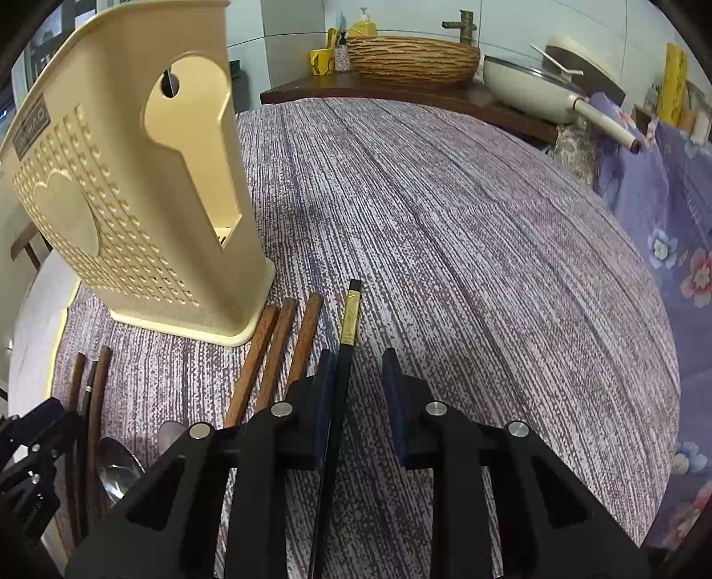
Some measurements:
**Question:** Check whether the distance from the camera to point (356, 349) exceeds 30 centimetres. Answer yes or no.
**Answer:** No.

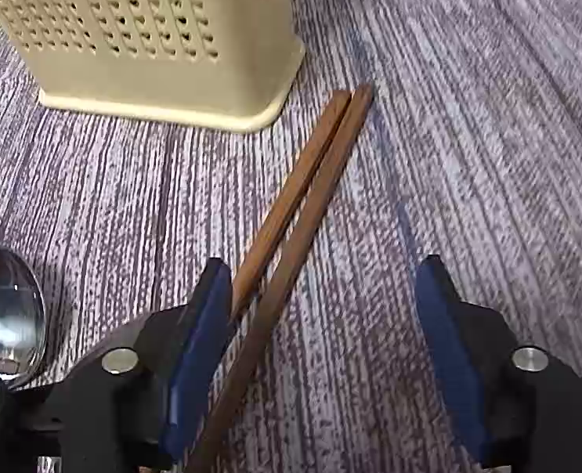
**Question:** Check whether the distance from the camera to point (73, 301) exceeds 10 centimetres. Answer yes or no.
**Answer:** Yes.

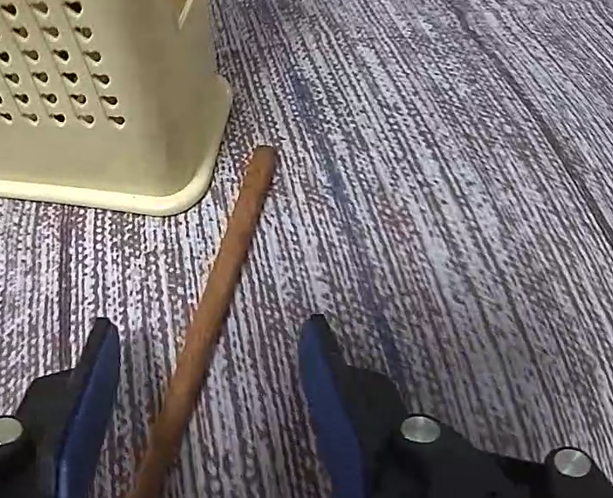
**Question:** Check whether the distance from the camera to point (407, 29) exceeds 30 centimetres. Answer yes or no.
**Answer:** No.

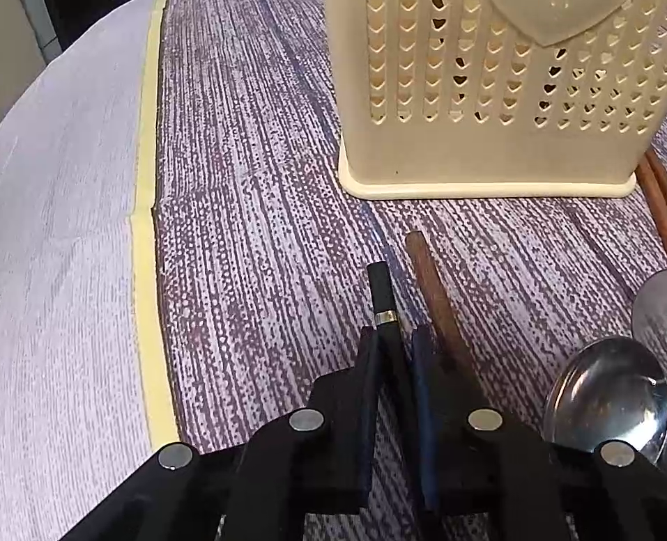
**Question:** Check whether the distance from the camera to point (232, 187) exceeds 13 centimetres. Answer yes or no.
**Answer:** Yes.

